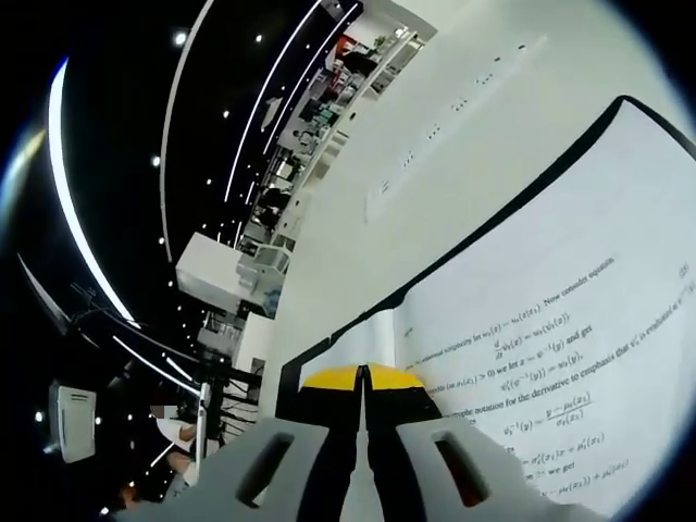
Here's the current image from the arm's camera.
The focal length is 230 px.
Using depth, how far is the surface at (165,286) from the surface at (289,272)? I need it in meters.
About 4.608 meters.
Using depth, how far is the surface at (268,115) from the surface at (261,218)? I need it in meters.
About 2.854 meters.
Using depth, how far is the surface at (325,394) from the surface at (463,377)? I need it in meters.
About 0.054 meters.
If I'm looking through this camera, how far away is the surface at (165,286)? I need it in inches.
Somewhere near 134.4 inches.
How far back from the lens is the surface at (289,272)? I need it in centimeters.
I'd say 63.5 centimeters.
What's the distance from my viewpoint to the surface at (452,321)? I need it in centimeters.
9.1 centimeters or so.
